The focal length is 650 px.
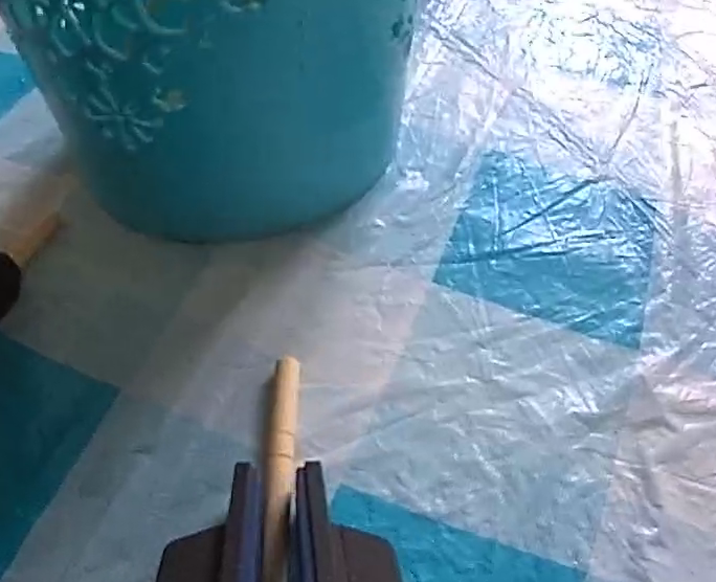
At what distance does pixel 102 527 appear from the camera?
4.76 inches

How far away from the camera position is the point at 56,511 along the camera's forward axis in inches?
4.82

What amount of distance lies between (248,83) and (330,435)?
0.251ft

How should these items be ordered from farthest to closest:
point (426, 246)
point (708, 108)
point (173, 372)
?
1. point (708, 108)
2. point (426, 246)
3. point (173, 372)

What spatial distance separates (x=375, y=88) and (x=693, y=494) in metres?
0.12

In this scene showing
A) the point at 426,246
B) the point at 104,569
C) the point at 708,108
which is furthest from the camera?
the point at 708,108

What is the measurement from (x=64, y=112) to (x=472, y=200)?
0.11 metres

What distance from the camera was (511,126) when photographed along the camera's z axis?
0.650ft

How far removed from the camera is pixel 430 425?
0.451ft

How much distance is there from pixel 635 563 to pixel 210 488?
92mm

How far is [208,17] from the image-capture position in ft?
0.36

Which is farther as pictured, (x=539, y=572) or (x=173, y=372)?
(x=173, y=372)

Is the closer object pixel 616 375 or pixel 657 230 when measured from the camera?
pixel 616 375

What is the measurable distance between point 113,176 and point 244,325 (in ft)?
0.17

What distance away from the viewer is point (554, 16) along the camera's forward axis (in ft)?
0.79

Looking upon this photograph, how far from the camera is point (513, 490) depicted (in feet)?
0.42

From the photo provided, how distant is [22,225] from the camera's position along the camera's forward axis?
174 mm

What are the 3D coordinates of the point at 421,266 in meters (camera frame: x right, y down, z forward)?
(0.016, -0.006, 0.164)

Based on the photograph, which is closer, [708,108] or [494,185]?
[494,185]

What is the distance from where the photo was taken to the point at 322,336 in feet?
0.50

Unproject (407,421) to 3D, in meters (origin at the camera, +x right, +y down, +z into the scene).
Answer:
(0.011, 0.028, 0.138)

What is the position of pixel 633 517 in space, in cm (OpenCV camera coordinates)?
(6.1, 4.7, 12.3)

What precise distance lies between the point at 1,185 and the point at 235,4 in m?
0.12
